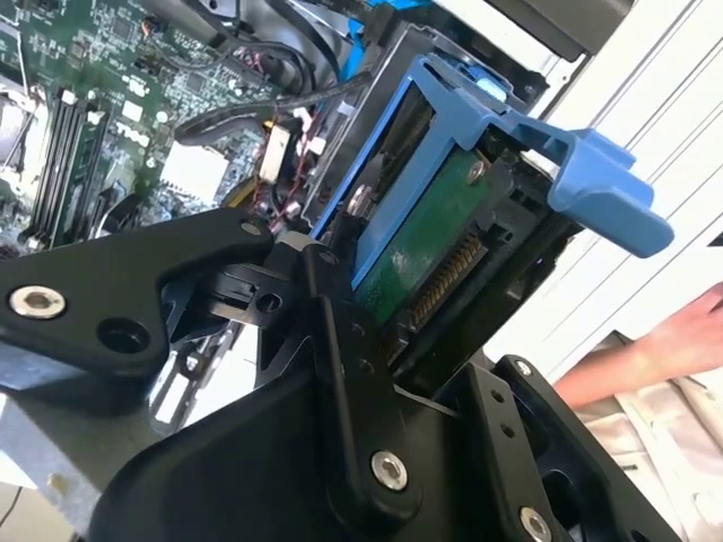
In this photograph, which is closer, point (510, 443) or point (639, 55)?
point (510, 443)

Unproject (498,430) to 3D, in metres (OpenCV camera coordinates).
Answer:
(0.027, 0.032, 0.088)

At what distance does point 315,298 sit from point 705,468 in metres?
0.776

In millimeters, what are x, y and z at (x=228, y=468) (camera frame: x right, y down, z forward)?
(-18, 28, 62)

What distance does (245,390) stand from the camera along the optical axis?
306mm

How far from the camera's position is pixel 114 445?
0.064 metres

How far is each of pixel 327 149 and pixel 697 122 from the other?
30.5 centimetres

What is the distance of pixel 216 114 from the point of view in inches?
8.56

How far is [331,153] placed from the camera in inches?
10.04

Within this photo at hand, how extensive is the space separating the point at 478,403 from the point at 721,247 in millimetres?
539

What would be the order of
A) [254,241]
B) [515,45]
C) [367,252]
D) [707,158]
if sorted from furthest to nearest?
[707,158] > [515,45] > [367,252] > [254,241]

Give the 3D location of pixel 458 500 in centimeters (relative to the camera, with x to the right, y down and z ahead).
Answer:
(1.7, 4.0, 7.8)

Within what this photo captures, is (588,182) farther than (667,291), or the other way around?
(667,291)

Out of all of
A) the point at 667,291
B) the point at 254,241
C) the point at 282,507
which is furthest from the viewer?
the point at 667,291

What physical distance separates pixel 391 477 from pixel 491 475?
0.022 meters

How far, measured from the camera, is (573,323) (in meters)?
0.472

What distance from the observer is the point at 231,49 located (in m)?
0.322

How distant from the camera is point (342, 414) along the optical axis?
0.071m

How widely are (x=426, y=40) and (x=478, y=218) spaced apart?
0.147 m

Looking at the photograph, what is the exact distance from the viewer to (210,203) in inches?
15.36

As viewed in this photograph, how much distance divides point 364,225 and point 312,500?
9.5cm

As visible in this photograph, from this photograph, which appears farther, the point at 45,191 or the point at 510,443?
the point at 45,191

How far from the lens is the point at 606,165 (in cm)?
7.9
